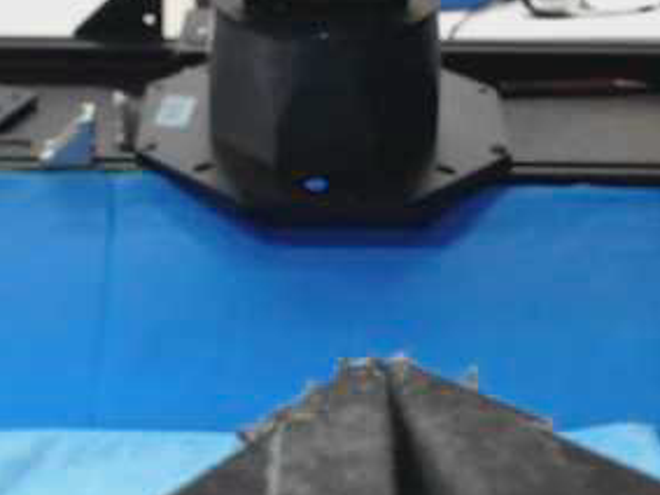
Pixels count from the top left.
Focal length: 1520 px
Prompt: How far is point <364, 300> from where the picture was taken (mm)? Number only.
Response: 668

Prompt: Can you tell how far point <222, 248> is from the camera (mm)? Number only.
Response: 702

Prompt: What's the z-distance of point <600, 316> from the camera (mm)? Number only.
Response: 664

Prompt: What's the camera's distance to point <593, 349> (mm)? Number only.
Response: 643

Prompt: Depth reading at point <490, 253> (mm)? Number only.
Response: 706

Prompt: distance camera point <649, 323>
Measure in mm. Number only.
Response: 661

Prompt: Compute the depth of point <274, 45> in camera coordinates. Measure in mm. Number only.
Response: 673

